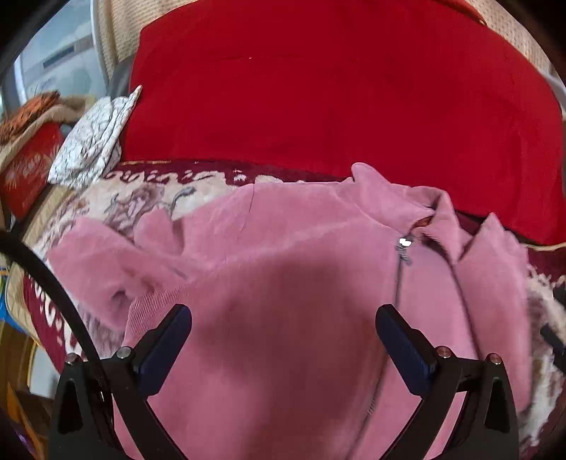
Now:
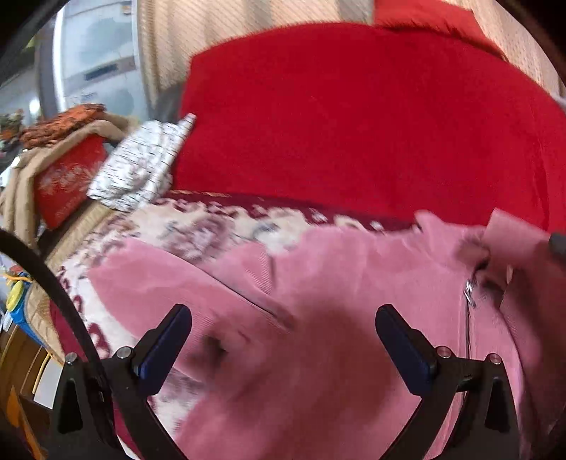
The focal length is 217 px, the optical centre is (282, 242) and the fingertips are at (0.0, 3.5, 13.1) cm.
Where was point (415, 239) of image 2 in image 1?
[344, 191]
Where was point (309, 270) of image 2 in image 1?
[214, 229]
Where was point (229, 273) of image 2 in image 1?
[140, 239]
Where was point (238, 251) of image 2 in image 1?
[144, 217]
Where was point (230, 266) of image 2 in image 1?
[138, 232]
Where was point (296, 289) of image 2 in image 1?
[200, 248]
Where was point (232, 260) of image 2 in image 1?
[139, 227]
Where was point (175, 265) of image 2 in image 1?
[106, 237]
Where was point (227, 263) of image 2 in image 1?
[137, 230]
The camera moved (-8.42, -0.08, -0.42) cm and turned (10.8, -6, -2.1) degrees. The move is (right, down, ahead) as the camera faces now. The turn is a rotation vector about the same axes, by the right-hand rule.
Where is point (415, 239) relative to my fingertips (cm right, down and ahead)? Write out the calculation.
Same point in image 1: (344, 191)
Lens distortion: too large to triangulate
Depth ~ 24.4 cm
Right of the camera ~ 17.3 cm
Down from the camera ~ -0.4 cm
From the fingertips = (right, down, depth) - fingertips = (17.3, -0.4, 24.4) - (0.0, 3.5, 13.1) = (17.3, -3.9, 11.3) cm
Between the fingers? no
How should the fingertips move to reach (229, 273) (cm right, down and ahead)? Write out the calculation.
Same point in image 1: (140, 239)
Lens distortion: too large to triangulate
Depth ~ 20.2 cm
Right of the camera ~ -5.1 cm
Down from the camera ~ 3.0 cm
From the fingertips = (right, down, depth) - fingertips = (-5.1, 3.0, 20.2) - (0.0, 3.5, 13.1) = (-5.1, -0.5, 7.1) cm
Between the fingers? no
